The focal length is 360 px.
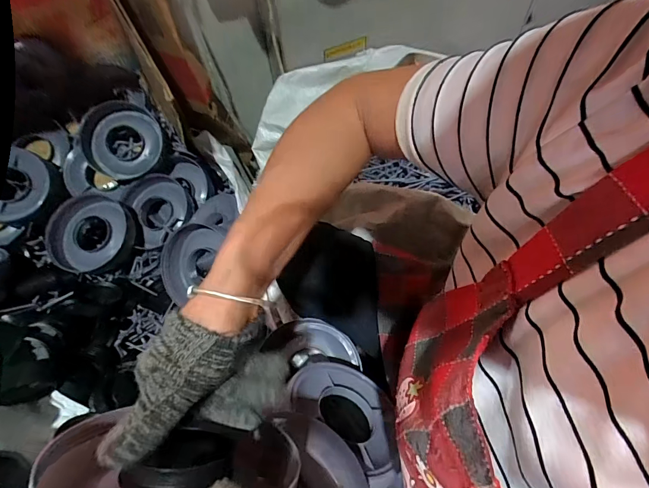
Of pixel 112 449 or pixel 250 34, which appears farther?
pixel 250 34

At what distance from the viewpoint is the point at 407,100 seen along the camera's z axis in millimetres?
252

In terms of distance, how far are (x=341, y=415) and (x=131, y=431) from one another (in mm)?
279

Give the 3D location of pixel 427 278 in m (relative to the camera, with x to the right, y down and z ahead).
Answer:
(0.132, 0.044, 0.454)

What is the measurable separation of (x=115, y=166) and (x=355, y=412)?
0.713 meters

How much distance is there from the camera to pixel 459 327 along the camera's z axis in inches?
9.91

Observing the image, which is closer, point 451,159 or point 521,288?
point 521,288

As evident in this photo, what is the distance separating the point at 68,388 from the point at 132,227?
336mm

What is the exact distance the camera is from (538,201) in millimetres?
194

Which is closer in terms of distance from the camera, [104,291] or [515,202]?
[515,202]

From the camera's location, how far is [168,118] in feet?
2.720

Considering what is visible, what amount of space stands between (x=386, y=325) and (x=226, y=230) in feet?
1.167

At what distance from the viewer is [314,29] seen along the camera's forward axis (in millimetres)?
785

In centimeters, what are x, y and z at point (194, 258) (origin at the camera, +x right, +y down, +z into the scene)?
(-23.3, 2.6, 63.7)

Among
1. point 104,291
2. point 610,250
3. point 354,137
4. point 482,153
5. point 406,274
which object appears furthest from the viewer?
point 104,291

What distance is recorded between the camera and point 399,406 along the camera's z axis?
0.275m

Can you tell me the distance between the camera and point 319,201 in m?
0.288

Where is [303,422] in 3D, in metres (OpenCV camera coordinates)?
(-0.020, 0.173, 0.344)

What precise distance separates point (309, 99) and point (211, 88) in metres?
0.202

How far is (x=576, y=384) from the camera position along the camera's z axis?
0.568 ft

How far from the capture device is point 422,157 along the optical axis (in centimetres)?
26.7

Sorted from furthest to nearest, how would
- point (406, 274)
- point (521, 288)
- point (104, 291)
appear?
point (104, 291) → point (406, 274) → point (521, 288)

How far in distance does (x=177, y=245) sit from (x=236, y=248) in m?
0.429
